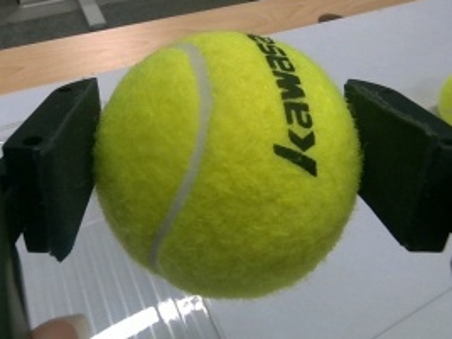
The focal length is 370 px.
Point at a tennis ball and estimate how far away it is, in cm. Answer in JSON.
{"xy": [228, 152], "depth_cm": 5.9}
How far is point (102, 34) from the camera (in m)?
0.44
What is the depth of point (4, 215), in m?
0.06
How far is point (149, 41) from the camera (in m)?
0.44
